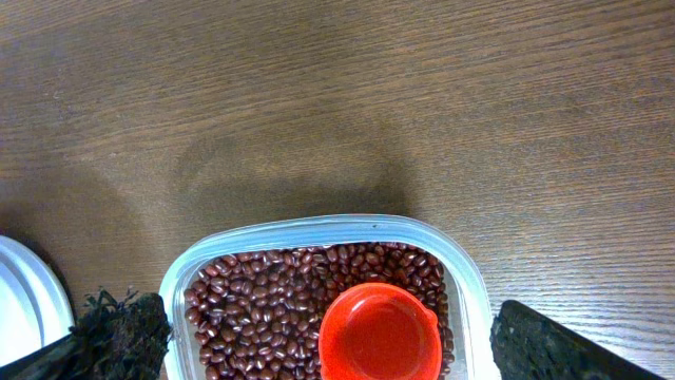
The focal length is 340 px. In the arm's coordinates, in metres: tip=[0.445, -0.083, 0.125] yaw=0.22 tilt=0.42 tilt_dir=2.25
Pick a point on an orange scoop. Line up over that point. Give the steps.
Orange scoop: at (378, 334)
Where the gripper would land: (369, 241)
Error right in the picture ≈ 0.007 m
Error up in the picture ≈ -0.043 m
Picture right, in the arm's axes = (cos(yaw), sin(yaw)) = (cos(0.22), sin(0.22)) = (0.976, 0.218)
Picture up, in the arm's axes = (-sin(yaw), cos(yaw)) = (-0.218, 0.976)
Move = error right * picture right + error up * picture up = 0.007 * (0.976, 0.218) + (-0.043) * (-0.218, 0.976) = (0.016, -0.040) m
Goal = tip + move = (0.445, -0.083) + (0.016, -0.040) = (0.461, -0.123) m
Distance to move = sqrt(0.016^2 + (-0.040)^2) = 0.043 m
Already lined up (within 0.02 m)? 0.043 >= 0.02, so no
